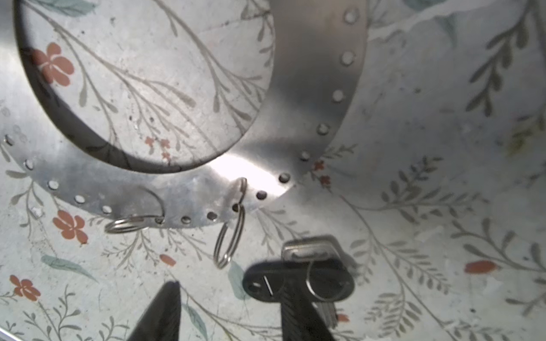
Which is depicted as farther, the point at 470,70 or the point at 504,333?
the point at 504,333

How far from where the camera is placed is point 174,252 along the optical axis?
135 millimetres

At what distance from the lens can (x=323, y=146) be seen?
0.346ft

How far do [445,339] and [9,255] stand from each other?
0.719 feet

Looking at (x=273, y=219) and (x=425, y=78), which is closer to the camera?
(x=425, y=78)

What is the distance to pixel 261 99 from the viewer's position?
0.097 meters

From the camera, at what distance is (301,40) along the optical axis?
0.285 ft

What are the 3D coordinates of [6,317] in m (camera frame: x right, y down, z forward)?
(-0.166, 0.086, 0.169)

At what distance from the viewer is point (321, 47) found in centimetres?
8.8

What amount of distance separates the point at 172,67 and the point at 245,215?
6.3cm

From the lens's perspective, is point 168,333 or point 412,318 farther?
point 412,318

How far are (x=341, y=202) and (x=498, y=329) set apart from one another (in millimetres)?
94

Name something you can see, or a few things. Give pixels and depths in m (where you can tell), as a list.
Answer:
- black oval key (263, 282): 0.138 m
- keyring (311, 29)
- silvery key (307, 248): 0.130 m

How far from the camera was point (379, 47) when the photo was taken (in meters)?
0.089

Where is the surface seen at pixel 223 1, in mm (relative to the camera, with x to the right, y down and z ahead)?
(-15, -48, 81)

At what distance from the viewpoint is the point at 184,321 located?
160mm

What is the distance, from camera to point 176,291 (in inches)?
3.50

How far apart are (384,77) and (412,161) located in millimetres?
31
